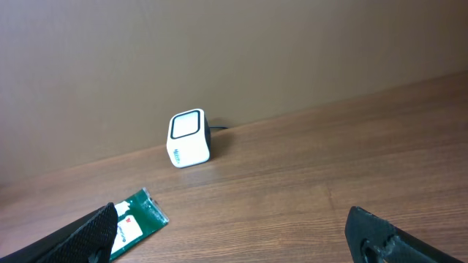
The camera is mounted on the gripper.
With the gripper as reference, the green packet sits to the left.
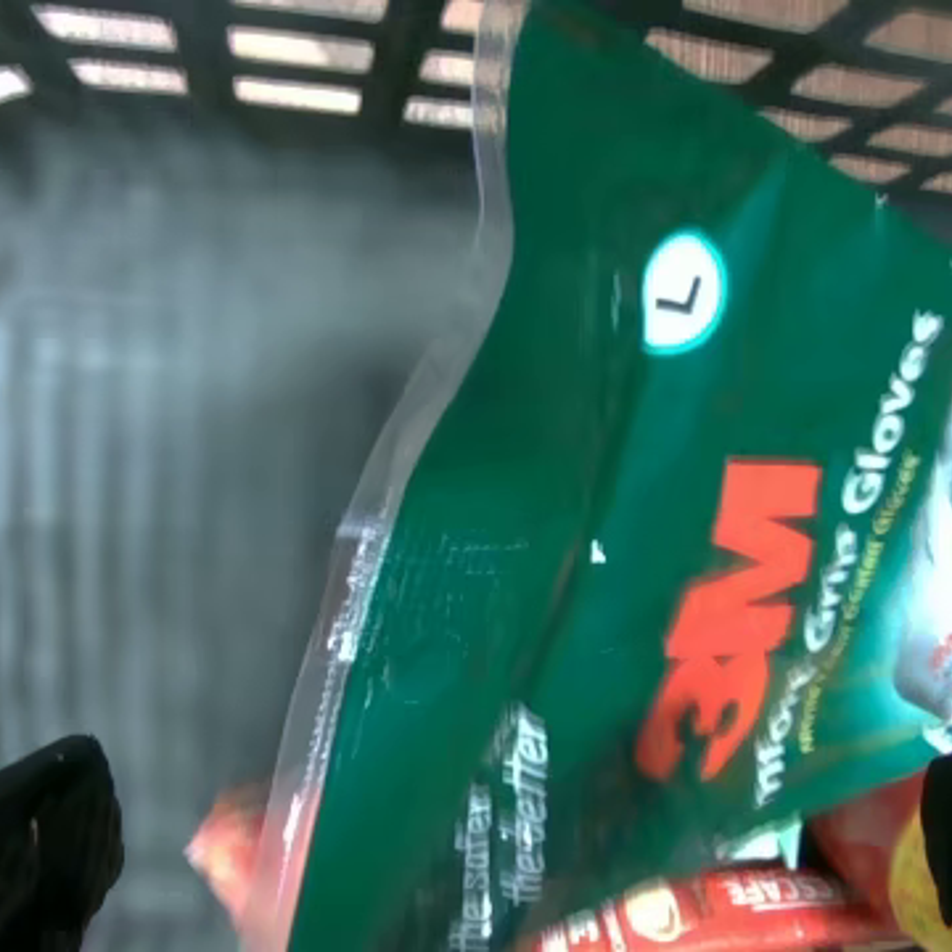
With the gripper as reference, the green packet sits to the right.
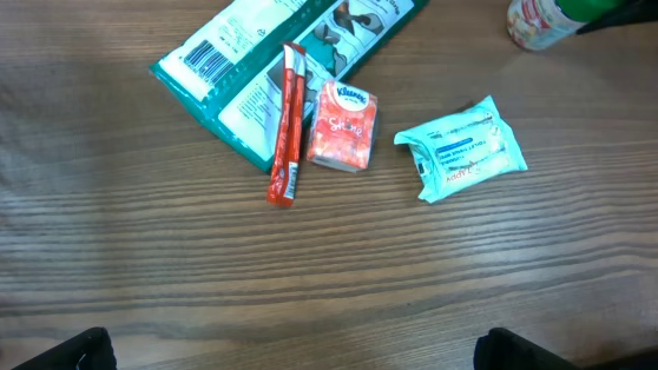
With the gripper as reference, the green packet sits to the left.
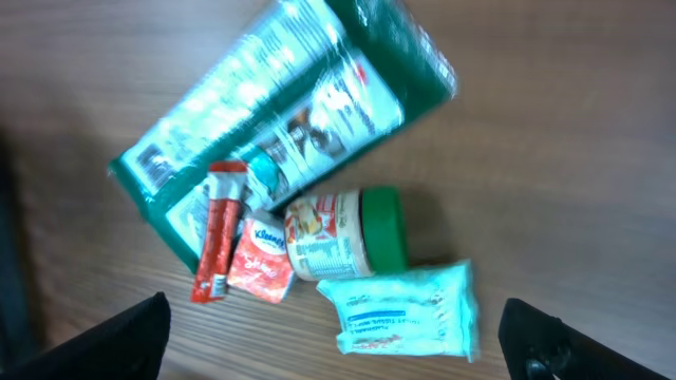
With the gripper as reference, the green lid sits to the right.
